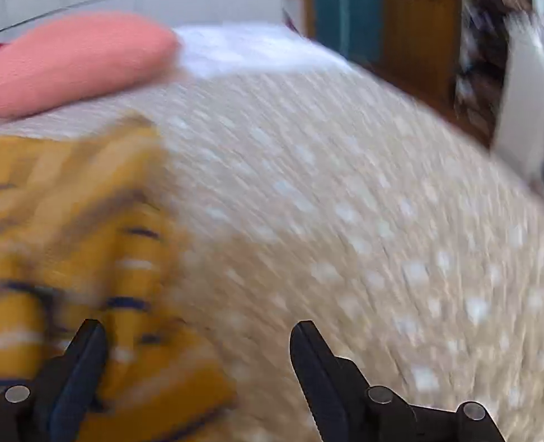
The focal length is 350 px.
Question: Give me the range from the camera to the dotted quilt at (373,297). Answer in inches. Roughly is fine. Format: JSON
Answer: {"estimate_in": 8}

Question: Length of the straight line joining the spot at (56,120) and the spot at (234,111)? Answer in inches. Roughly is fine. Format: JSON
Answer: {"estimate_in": 12}

